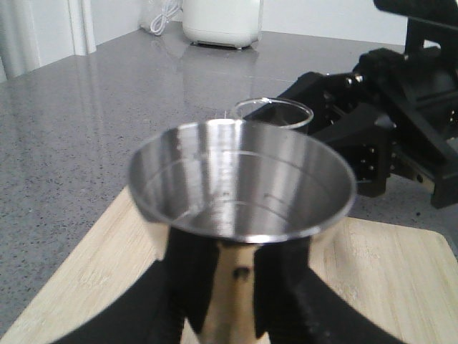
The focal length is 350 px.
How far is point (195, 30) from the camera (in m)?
0.925
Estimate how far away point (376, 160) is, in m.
0.196
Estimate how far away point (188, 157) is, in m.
0.091
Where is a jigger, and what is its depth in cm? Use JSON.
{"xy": [242, 191], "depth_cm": 9.8}
